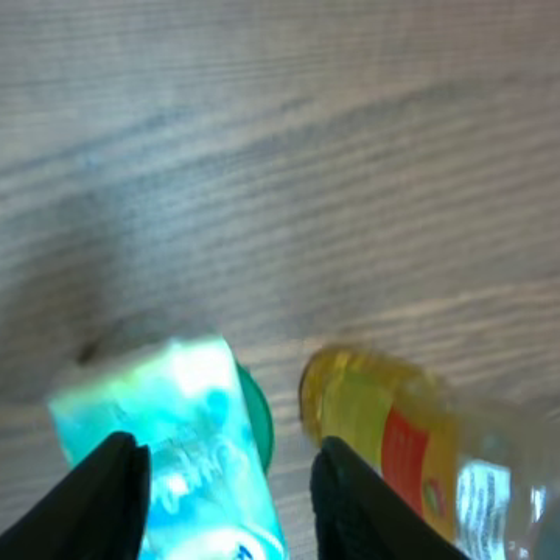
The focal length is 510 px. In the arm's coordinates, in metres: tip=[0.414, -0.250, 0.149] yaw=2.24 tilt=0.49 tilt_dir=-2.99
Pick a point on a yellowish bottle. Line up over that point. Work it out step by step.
Yellowish bottle: pixel (476, 464)
Spot straight below the gripper: (180, 402)
Offset right in the image: about 0.089 m
Offset up in the image: about -0.022 m
Image right, in the arm's axes = (cos(yaw), sin(yaw)) = (cos(2.24), sin(2.24)) = (-0.620, 0.784)
Image up, in the arm's axes = (-sin(yaw), cos(yaw)) = (-0.784, -0.620)
Move = offset right * image right + offset up * image up = 0.089 * (-0.620, 0.784) + (-0.022) * (-0.784, -0.620) = (-0.038, 0.083) m
New position = tip + move = (0.414, -0.250) + (-0.038, 0.083) = (0.376, -0.167) m
Distance to move = sqrt((-0.038)^2 + 0.083^2) = 0.091 m
Already lined up (within 0.02 m)? 0.091 >= 0.02, so no
